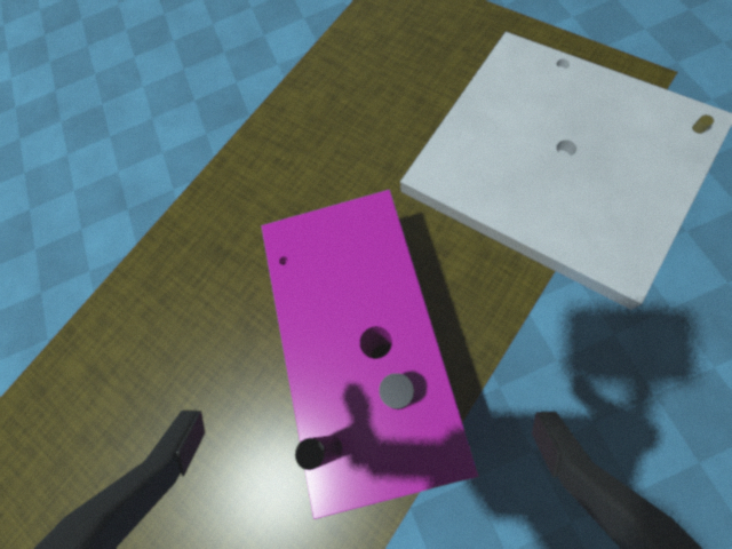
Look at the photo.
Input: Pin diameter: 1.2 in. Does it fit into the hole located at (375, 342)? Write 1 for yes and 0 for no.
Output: 0
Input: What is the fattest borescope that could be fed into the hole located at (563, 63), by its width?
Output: 0.4 in
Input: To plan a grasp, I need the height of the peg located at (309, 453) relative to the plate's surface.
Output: 1.8 in
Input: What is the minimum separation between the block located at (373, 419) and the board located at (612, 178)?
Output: 1.2 in
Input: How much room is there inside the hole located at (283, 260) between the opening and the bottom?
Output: 0.3 in
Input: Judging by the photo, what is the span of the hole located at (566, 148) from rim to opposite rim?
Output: 0.6 in
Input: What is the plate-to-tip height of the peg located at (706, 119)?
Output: 0.4 in
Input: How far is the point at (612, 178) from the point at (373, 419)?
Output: 9.7 in
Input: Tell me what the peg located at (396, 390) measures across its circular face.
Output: 0.7 in
